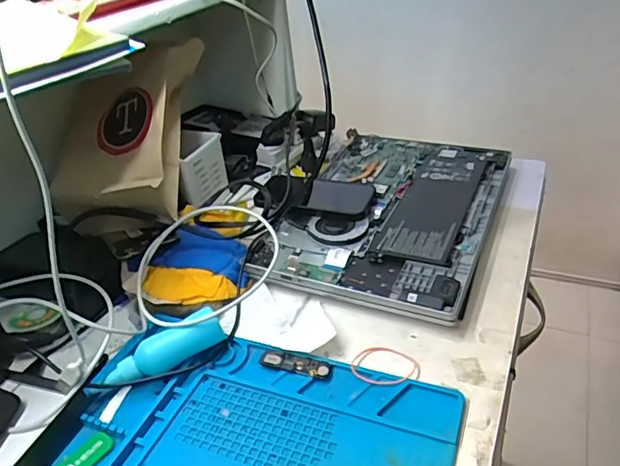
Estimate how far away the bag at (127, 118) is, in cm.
64.6
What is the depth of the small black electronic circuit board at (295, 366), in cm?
46.4
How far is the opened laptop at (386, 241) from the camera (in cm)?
65.4
